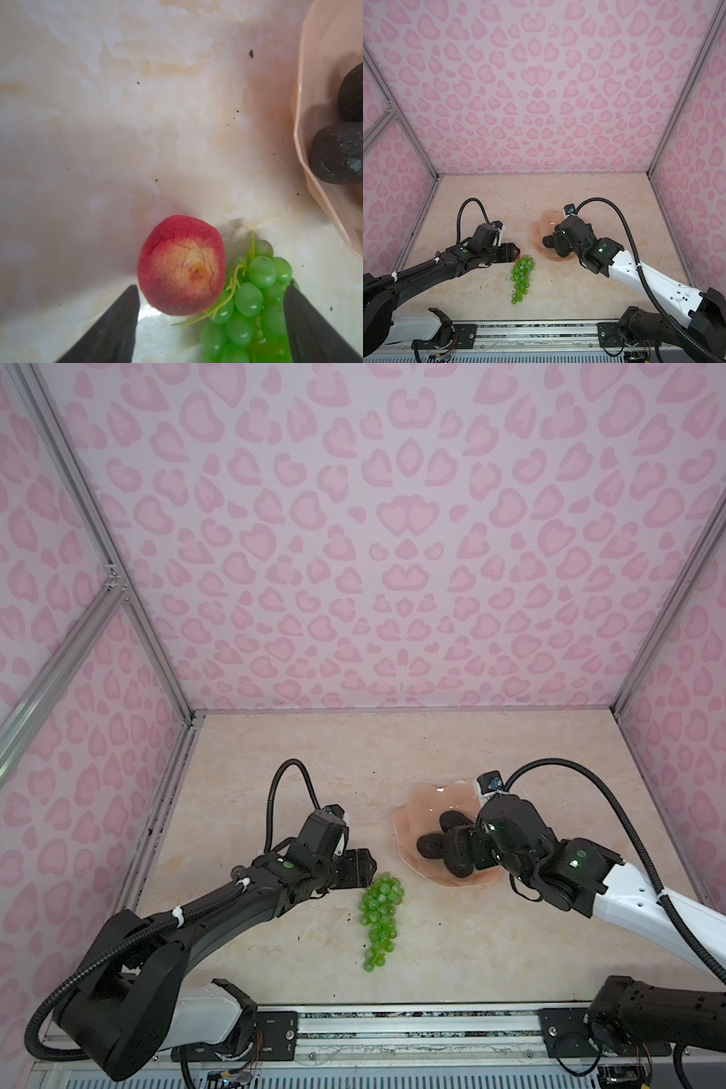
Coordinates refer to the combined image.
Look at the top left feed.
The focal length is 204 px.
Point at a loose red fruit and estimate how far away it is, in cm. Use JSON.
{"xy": [181, 265], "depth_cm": 10.3}
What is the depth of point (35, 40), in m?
0.121
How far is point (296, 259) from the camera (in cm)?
19.6
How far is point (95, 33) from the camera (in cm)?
13.4
